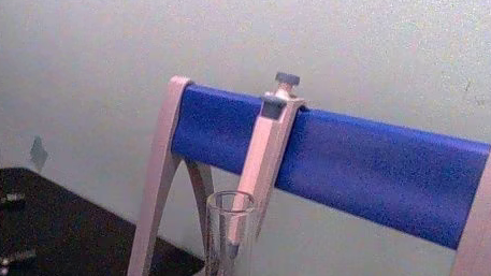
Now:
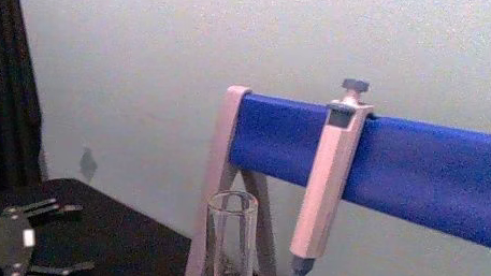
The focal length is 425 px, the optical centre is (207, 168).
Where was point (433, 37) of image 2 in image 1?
[366, 34]
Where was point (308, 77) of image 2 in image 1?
[252, 70]
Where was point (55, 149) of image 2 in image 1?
[3, 138]
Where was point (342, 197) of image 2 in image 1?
[274, 185]
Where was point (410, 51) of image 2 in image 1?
[346, 47]
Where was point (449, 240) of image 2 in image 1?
[379, 227]
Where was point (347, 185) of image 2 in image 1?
[279, 174]
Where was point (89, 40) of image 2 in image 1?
[38, 26]
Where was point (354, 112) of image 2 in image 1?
[285, 104]
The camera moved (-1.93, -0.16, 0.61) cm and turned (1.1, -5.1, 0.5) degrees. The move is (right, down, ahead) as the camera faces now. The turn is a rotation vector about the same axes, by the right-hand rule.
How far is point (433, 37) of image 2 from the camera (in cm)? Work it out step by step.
Same point in image 1: (366, 34)
Lens distortion: small
Without the rotation = (366, 34) rotated by (-1.1, 5.1, -0.5) degrees = (408, 36)
Shift in x = 408 - 433 = -25 px
Pixels from centre = 408 - 207 = 201 px
Depth = (focal length * move right - pixels from centre * move ahead) / shift = (425 * (-1.93) - 201 * 0.61) / (-25) = (-820.25 - 122.61) / (-25) = -942.86 / (-25) = 37.7 cm
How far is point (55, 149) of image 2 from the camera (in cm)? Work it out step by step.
Same point in image 1: (3, 138)
Lens distortion: small
Without the rotation = (3, 138) rotated by (-1.1, 5.1, -0.5) degrees = (48, 149)
Shift in x = 48 - 55 = -7 px, too small to triangulate
Depth ~ 97.3 cm
